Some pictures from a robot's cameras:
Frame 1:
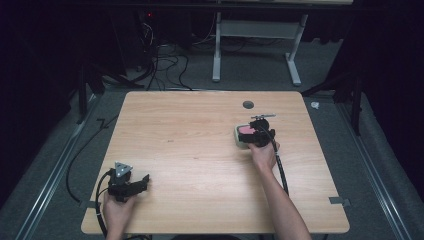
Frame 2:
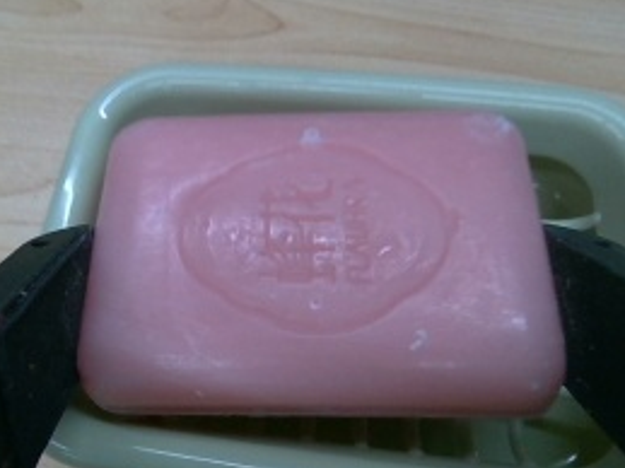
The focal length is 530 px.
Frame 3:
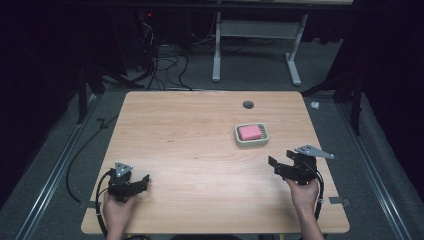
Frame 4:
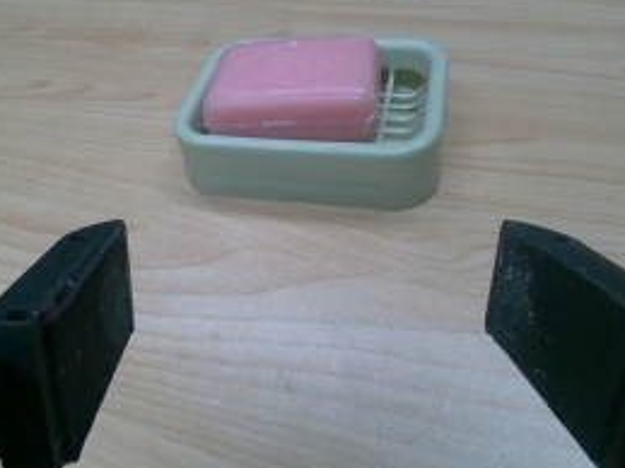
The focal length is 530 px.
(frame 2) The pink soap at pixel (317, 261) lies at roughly 9 cm from the camera.
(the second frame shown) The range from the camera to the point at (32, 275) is 7 cm.
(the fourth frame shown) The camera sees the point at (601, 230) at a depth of 22 cm.
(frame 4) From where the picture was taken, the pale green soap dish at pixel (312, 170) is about 23 cm away.
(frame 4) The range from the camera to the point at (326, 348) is 20 cm.
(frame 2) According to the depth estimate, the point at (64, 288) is 7 cm from the camera.
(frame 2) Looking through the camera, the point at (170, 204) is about 9 cm away.
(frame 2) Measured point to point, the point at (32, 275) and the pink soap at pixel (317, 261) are 4 cm apart.
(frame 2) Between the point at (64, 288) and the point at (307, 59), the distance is 11 cm.
